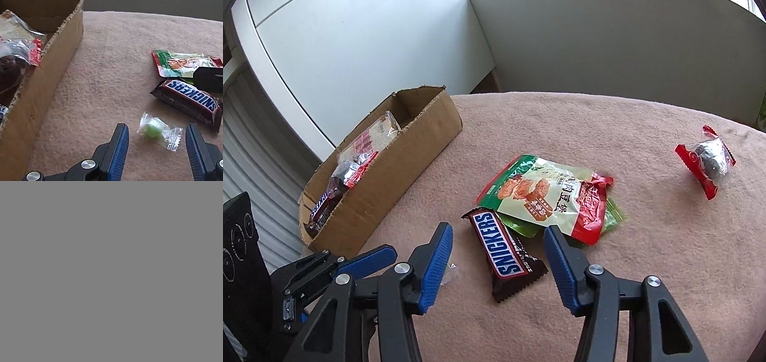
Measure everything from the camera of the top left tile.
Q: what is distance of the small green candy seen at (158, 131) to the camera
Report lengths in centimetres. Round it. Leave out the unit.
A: 16
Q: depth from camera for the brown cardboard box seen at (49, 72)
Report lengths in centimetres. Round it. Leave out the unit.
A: 16
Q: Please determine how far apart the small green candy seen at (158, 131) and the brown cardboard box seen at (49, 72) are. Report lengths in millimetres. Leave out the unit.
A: 107
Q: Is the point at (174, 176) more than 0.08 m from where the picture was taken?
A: Yes
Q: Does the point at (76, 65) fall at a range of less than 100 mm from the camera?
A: No
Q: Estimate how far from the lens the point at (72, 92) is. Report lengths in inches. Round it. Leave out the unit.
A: 8
